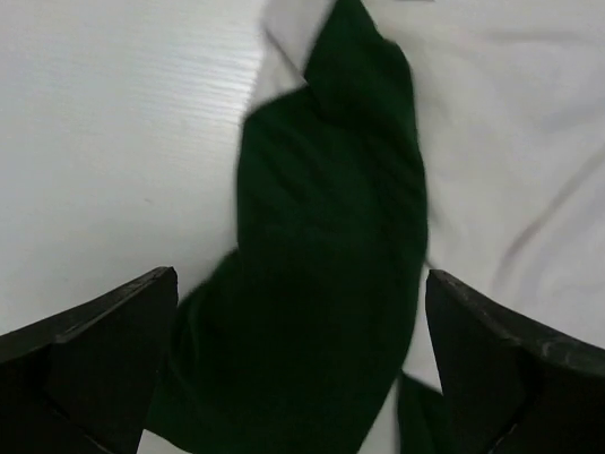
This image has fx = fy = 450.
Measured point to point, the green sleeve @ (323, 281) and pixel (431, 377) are 107 millimetres apart.
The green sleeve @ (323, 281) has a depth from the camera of 286 millimetres.
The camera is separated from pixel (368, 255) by 289 millimetres.
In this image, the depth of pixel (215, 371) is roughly 277 millimetres.
